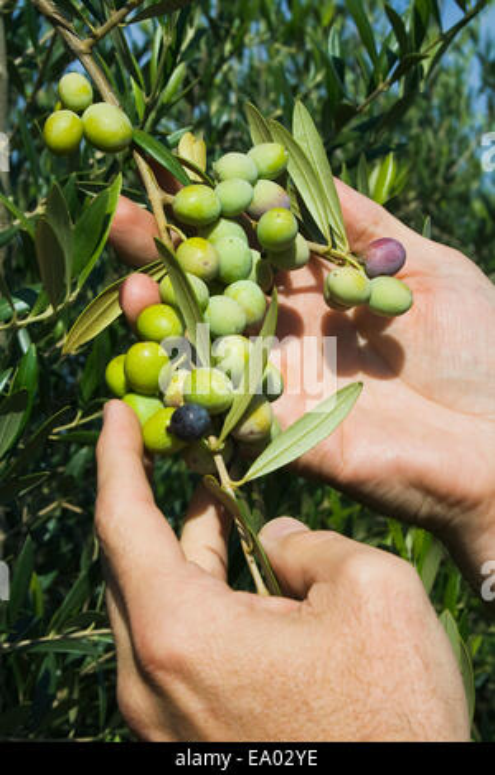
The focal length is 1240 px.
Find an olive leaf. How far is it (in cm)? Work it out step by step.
Pixel: (253, 370)
Edge pixels: (220, 442), (276, 289)
Apparent size = √((276 - 220)² + (442 - 289)²) = 163 px
Physical size ≈ 5.6 cm
Depth = focal length · physical size / apparent size = 1240 · 5.6 / 163 = 42.6 cm
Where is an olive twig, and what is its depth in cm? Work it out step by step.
Pixel: (240, 525)
Edge pixels: (210, 437), (263, 596)
Apparent size = √((263 - 210)² + (596 - 437)²) = 168 px
Physical size ≈ 5.9 cm
Depth = focal length · physical size / apparent size = 1240 · 5.9 / 168 = 43.5 cm
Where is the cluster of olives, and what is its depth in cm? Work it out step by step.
Pixel: (221, 305)
Edge pixels: (172, 454), (264, 144)
Apparent size = √((264 - 172)² + (454 - 144)²) = 323 px
Physical size ≈ 11.7 cm
Depth = focal length · physical size / apparent size = 1240 · 11.7 / 323 = 44.9 cm
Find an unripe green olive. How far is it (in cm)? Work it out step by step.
Pixel: (146, 366)
Edge pixels: (146, 394), (147, 342)
Apparent size = √((147 - 146)² + (394 - 342)²) = 52 px
Physical size ≈ 1.8 cm
Depth = focal length · physical size / apparent size = 1240 · 1.8 / 52 = 42.9 cm
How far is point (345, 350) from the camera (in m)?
0.57
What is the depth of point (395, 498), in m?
0.57
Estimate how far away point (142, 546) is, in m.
0.42
